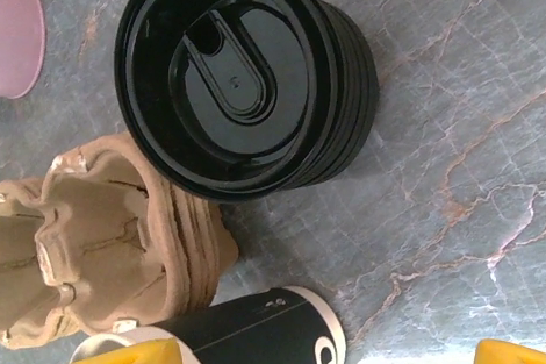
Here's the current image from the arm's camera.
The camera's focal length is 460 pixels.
what sideways move puts the gripper in line with the brown cardboard carrier at [77, 240]? 5.7 inches left.
How far should I advance the hand so its fingertips are level with the brown cardboard carrier at [77, 240]? ~6.0 inches.
